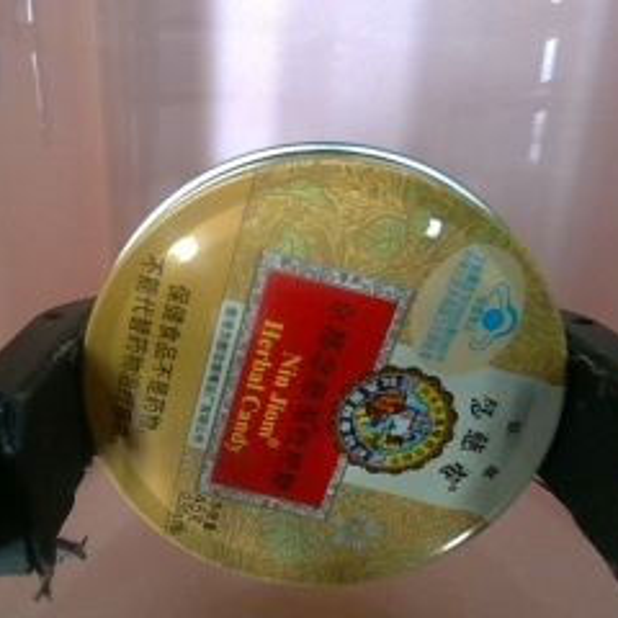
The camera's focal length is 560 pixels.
1. The round gold candy tin — how wide is it in reality, in m? Answer in JSON.
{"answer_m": 0.068}
